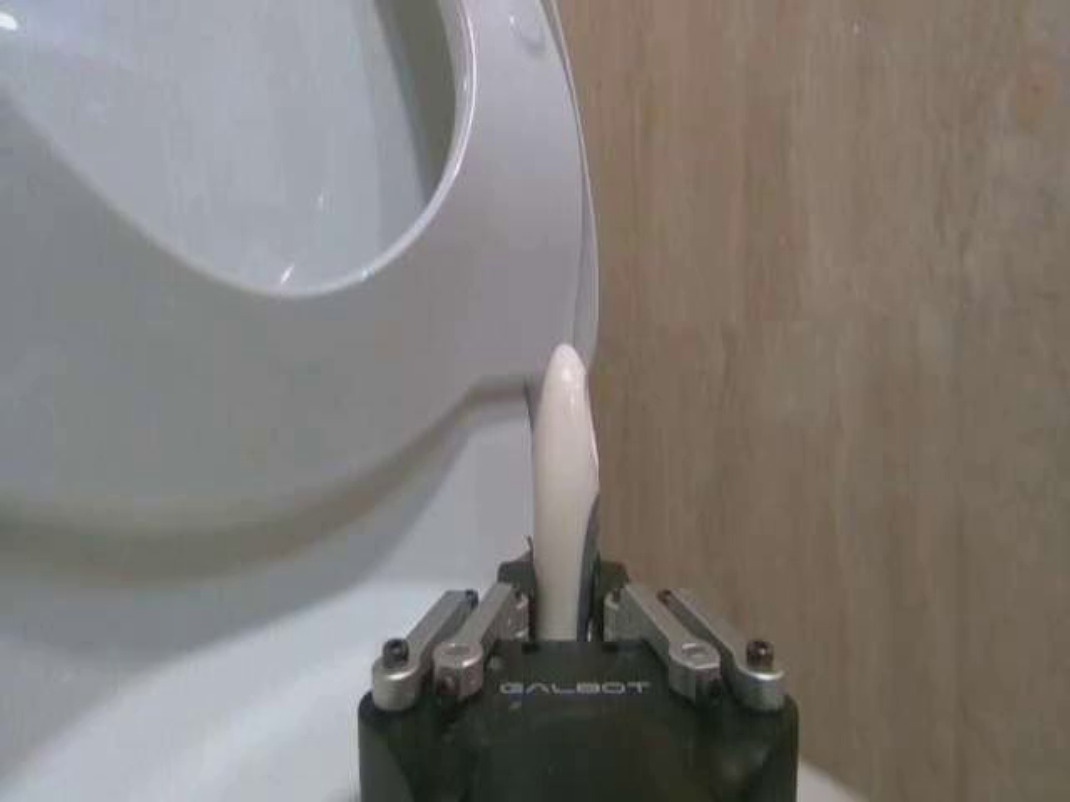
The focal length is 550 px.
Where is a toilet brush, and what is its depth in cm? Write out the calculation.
Position in the image: (564, 453)
Edges: (534, 492), (600, 491)
Size in pixels = sqrt((600 - 534)**2 + (492 - 491)**2) = 66 px
Actual size ~ 2.2 cm
Distance from the camera = focal length * actual size / size in pixels = 550 * 2.2 / 66 = 18.3 cm
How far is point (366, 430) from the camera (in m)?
0.22
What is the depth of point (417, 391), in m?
0.23
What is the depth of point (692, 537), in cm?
58.8
